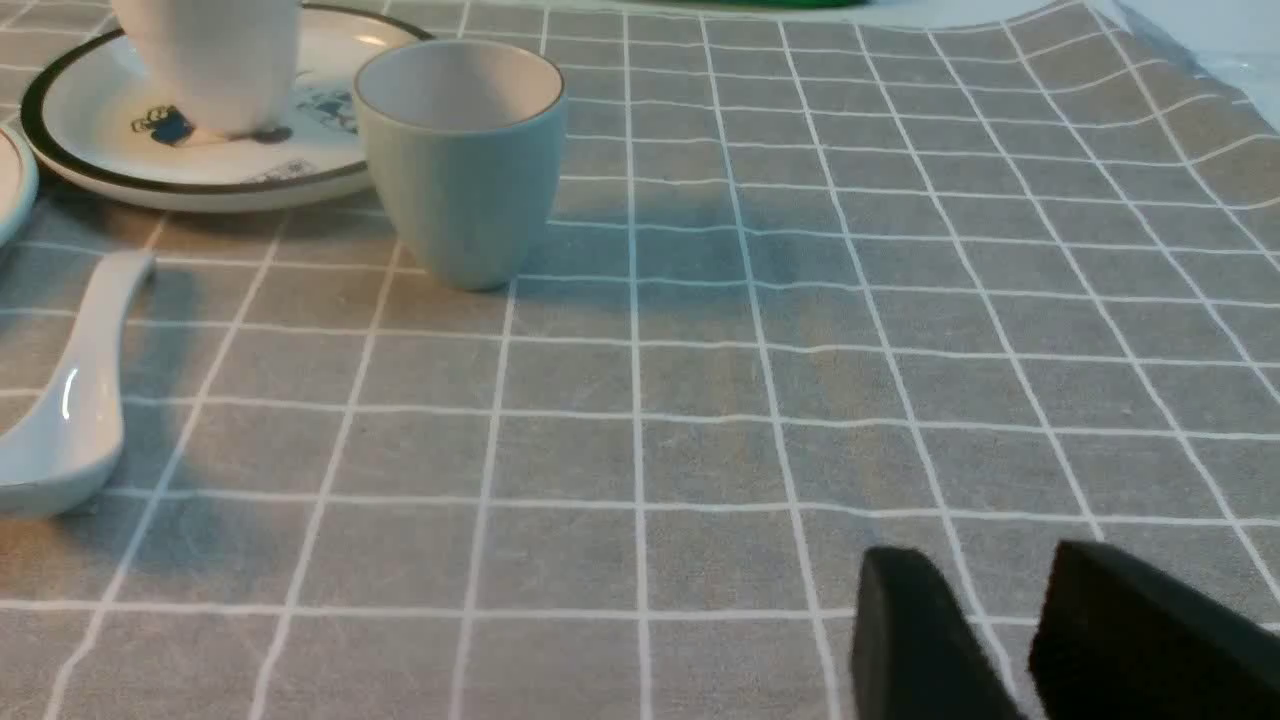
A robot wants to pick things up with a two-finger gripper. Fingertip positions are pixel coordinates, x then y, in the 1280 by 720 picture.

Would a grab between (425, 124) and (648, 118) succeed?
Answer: No

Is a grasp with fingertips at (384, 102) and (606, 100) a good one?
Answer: No

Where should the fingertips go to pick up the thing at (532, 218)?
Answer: [[340, 160], [587, 153]]

